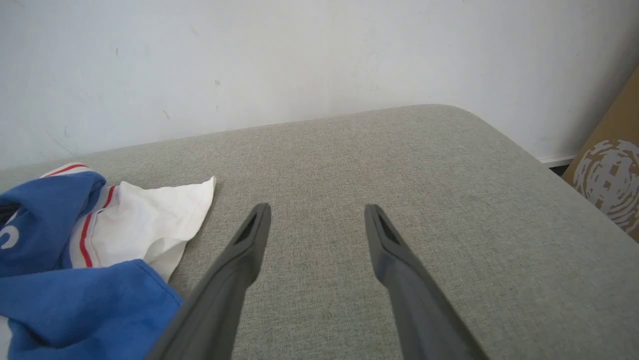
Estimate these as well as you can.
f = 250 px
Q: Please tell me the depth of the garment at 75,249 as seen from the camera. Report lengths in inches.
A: I'd say 8.4 in.
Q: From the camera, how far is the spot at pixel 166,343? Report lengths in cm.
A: 5.3 cm.
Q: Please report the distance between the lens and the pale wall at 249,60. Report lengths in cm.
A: Looks like 44.5 cm.
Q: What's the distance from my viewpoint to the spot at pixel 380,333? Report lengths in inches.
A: Its depth is about 6.1 in.
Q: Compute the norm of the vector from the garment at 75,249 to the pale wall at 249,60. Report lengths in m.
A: ~0.374 m
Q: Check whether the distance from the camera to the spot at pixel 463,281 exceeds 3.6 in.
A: yes
